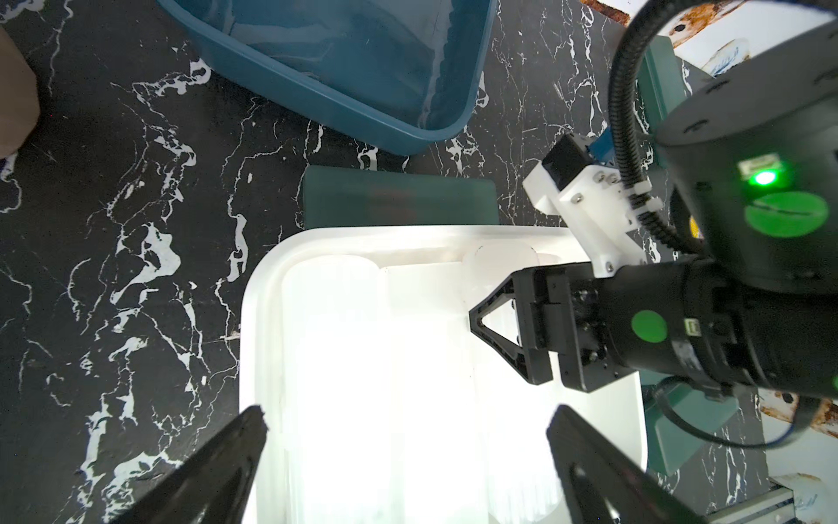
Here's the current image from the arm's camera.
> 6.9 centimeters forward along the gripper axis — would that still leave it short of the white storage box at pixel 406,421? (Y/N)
Y
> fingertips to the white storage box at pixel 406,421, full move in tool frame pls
0.3 centimeters to the left, 15.0 centimeters down, 10.6 centimeters forward
